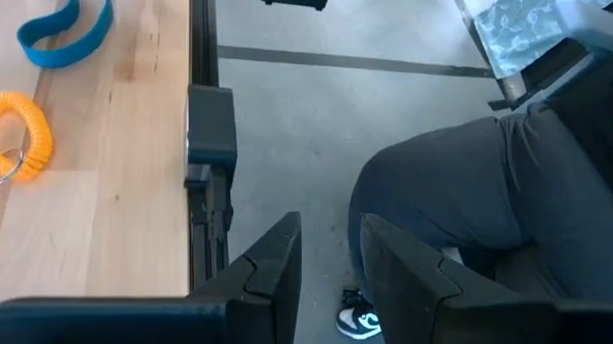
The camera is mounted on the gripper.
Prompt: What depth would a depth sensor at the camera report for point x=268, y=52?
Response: About 141.0 centimeters.

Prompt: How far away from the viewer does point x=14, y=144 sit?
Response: I'd say 18.9 centimeters.

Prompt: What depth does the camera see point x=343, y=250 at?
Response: Its depth is about 110.4 centimeters.

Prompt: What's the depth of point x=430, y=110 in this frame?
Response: 150.8 centimeters or so.

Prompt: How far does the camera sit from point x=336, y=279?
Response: I'd estimate 105.5 centimeters.

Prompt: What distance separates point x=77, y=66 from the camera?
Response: 22.3 centimeters from the camera.

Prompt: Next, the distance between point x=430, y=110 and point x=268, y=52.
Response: The distance is about 75.8 centimeters.

